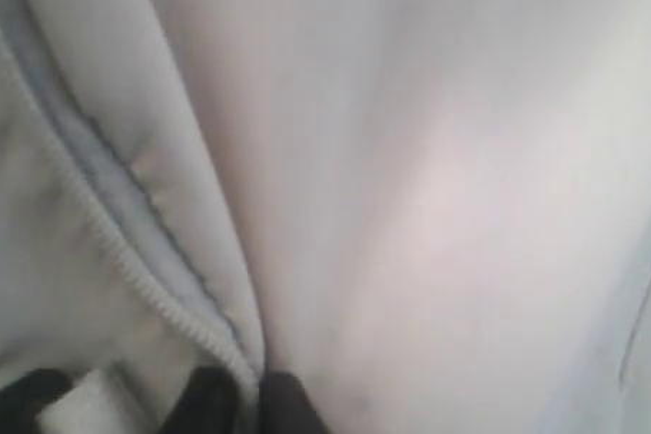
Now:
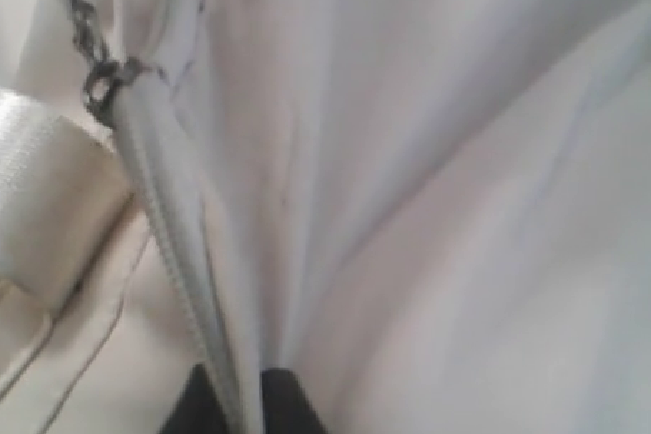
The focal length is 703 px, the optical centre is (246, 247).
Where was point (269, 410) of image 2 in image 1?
on the gripper
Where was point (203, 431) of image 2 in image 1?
on the gripper
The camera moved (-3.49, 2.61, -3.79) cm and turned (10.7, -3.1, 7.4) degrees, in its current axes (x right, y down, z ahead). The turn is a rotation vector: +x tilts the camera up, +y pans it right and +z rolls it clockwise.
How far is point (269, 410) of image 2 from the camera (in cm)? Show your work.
Match in image 1: it moves with the camera, so can't triangulate
Depth ≈ 10.2 cm
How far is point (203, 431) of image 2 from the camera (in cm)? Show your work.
Match in image 1: it moves with the camera, so can't triangulate
Depth ≈ 9.5 cm
